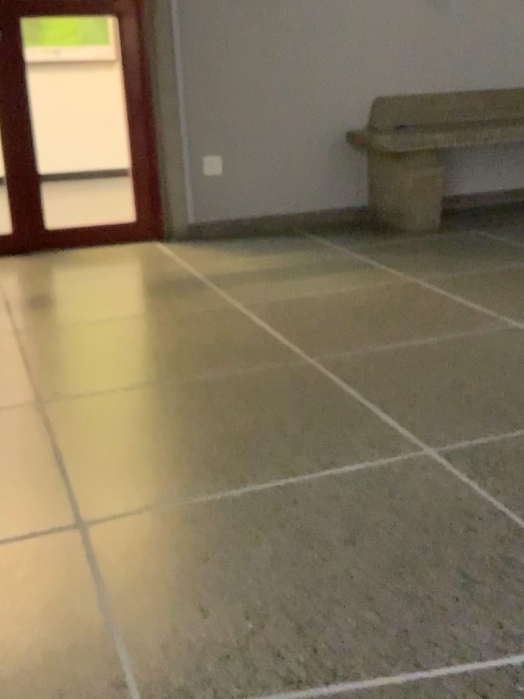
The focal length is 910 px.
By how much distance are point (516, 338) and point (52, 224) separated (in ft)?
8.15

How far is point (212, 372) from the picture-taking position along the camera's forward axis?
244 cm

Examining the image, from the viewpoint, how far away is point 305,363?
247cm

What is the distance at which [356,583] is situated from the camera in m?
1.45

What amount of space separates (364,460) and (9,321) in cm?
158

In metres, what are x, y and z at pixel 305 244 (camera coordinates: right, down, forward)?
(0.20, -0.47, 4.04)

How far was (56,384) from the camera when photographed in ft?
7.89

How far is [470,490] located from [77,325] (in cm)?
159

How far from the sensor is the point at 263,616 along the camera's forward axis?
4.52 feet

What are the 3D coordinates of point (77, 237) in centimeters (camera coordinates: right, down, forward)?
(-87, -54, 434)

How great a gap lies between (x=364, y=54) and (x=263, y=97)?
0.56m

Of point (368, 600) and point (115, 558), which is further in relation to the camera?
point (115, 558)

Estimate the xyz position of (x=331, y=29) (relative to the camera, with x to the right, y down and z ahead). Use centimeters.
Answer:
(33, -155, 432)

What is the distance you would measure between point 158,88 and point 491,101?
5.51 feet

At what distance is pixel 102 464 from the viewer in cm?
191

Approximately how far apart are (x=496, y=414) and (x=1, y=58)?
113 inches

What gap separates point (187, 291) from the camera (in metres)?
3.29

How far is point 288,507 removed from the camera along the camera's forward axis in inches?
66.8

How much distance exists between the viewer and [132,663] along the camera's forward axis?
1.29 meters
